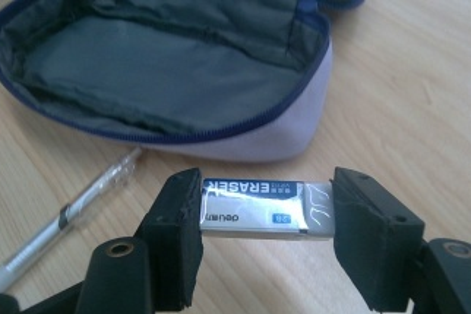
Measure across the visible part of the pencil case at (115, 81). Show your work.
Actual size ≈ 19.2 cm
Endpoints: (0, 81), (326, 81)
Size in the image = 326 − 0 = 326 px
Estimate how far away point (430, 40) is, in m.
0.244
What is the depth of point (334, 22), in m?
0.257
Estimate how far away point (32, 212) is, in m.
0.188
